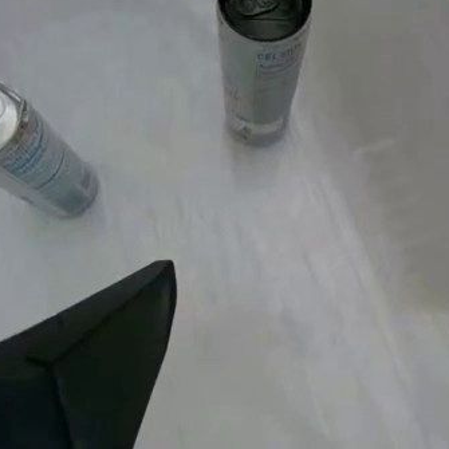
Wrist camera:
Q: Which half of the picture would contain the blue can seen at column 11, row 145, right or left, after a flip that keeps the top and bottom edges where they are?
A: Right
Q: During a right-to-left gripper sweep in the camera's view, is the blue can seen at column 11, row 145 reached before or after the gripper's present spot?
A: After
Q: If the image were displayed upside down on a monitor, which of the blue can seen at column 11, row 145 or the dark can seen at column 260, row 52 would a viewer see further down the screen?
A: The dark can
